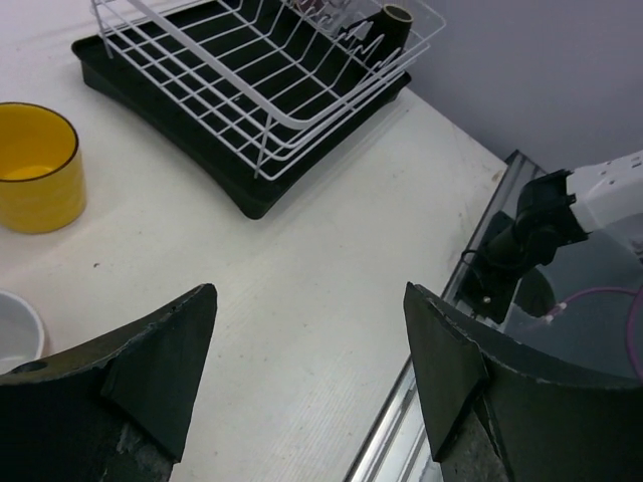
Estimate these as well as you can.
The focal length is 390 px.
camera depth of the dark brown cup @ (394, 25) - 569 millimeters
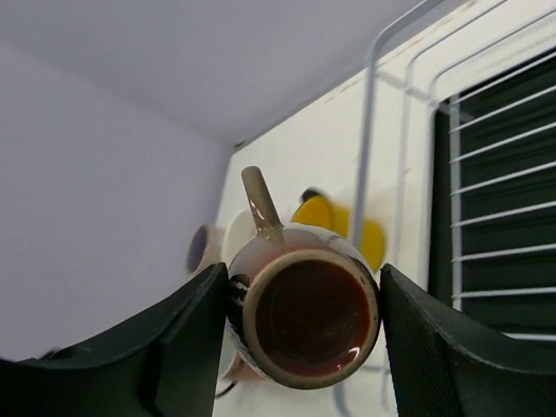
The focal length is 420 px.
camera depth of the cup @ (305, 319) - 120 millimeters
